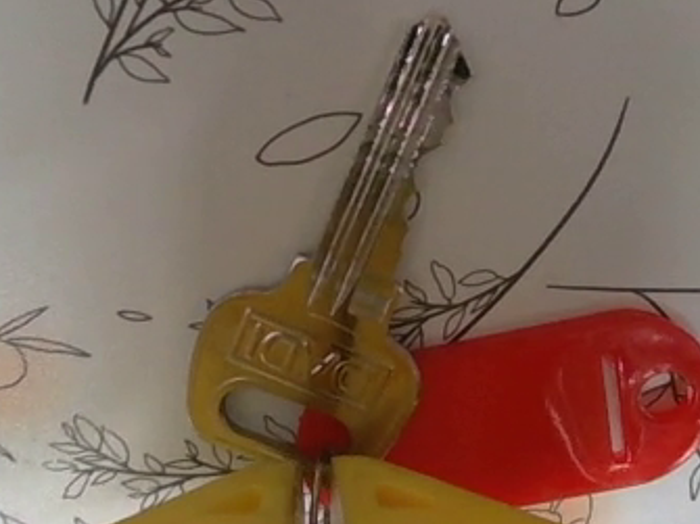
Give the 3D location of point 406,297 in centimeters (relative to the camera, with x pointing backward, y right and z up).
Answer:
(-9.2, 0.6, -0.4)

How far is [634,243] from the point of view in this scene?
9.2cm

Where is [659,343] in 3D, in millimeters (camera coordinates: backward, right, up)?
(-95, 35, -9)

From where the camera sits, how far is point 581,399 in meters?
0.096

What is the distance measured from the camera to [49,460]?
98 millimetres

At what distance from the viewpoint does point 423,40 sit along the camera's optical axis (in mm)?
80

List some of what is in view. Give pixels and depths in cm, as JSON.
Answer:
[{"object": "red plastic tag", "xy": [554, 403], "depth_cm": 9.6}, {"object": "brass key", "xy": [345, 268], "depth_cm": 8.9}]

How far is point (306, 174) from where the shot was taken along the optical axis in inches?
3.36

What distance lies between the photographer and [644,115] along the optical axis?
0.086 metres

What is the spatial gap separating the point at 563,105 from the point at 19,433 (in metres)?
0.072

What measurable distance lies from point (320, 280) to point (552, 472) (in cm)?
3.7

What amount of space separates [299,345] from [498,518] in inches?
1.09

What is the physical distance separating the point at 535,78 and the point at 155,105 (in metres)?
0.039

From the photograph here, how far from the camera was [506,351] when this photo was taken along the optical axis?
0.312ft

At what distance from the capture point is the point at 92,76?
0.259ft
